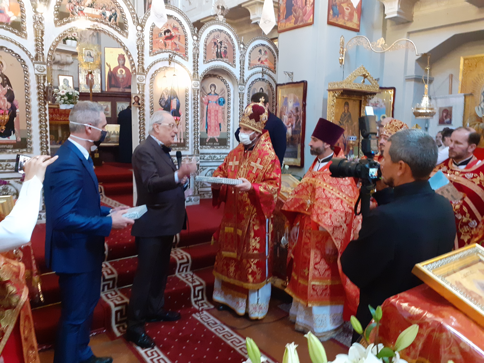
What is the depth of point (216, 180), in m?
3.007
